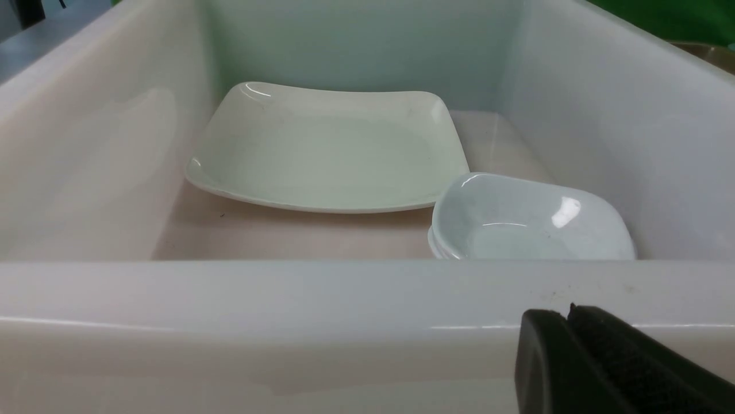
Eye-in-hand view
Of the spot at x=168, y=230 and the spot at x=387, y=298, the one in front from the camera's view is the spot at x=387, y=298.
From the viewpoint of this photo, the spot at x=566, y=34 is 47 centimetres away.
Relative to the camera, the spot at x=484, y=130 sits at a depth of 57 centimetres.
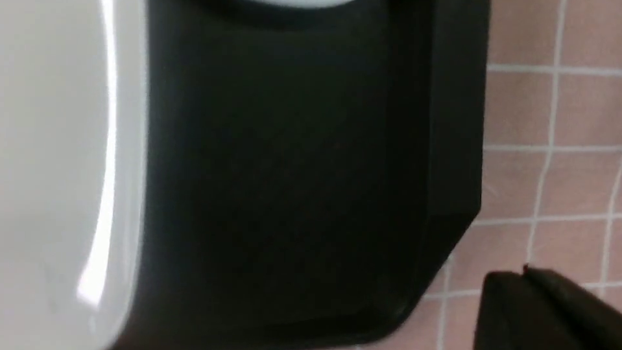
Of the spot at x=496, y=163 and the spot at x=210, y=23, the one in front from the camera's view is the spot at x=210, y=23.
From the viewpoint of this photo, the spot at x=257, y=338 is 29 centimetres away.
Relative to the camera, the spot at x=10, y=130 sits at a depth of 25 centimetres.
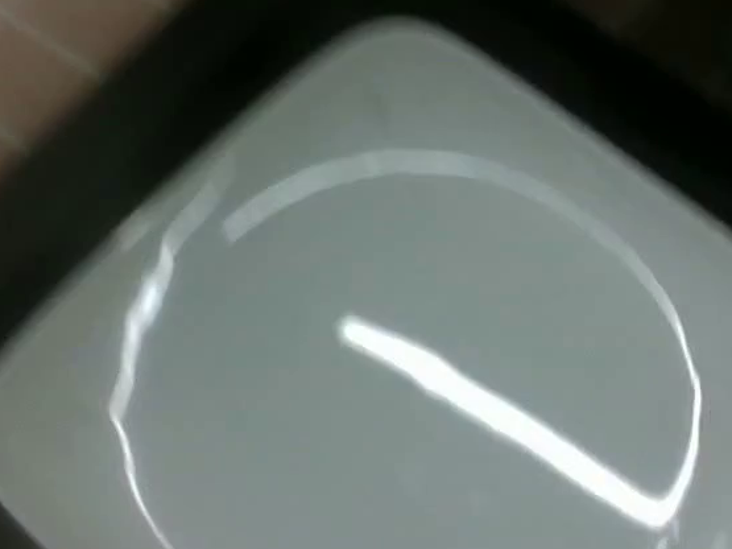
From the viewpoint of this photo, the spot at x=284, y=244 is 43 centimetres away.
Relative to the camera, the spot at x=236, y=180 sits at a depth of 44 centimetres.
